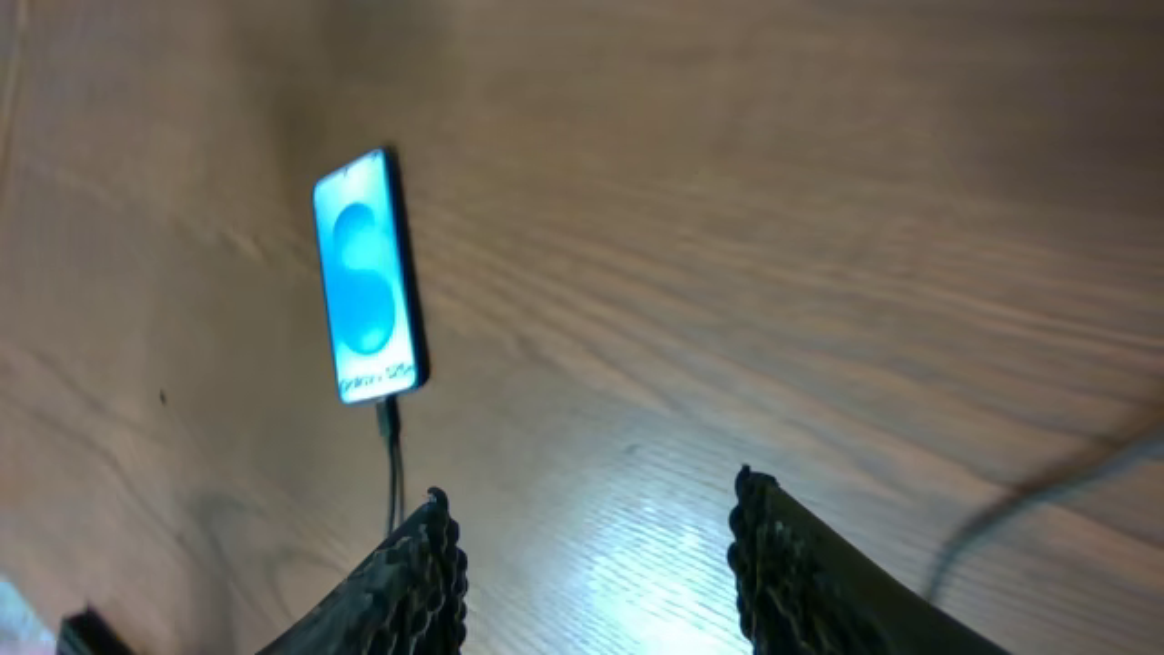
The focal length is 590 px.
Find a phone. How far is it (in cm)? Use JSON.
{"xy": [361, 221], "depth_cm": 38.4}
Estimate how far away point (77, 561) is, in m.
0.579
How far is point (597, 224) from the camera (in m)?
0.312
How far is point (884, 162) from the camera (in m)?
0.248
